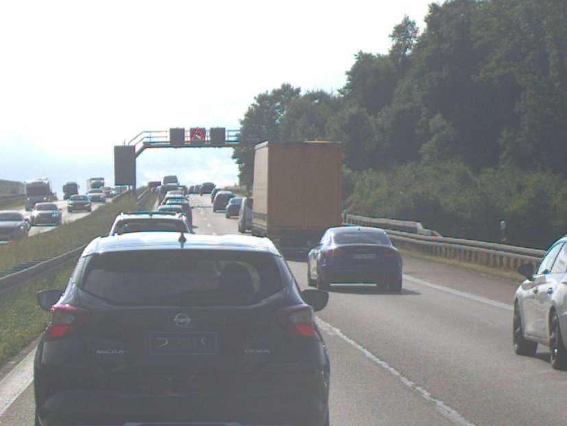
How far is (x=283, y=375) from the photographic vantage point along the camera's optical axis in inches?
521

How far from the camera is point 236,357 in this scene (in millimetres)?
13263

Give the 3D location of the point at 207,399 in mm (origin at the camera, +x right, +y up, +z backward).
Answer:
(-417, -1014, -12814)

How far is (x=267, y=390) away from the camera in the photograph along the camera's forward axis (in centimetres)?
1321

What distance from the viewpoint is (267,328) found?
13254mm

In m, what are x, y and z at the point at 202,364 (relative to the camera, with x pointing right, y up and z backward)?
(-0.45, -0.84, -13.06)

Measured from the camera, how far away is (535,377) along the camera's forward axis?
23.7 m

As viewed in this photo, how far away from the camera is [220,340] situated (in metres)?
13.3

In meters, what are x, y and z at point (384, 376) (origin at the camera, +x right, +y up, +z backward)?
(1.01, -1.62, -23.42)

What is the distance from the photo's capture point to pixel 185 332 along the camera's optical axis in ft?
42.6

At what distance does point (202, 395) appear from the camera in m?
13.1

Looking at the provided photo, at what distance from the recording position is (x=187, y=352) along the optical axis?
522 inches
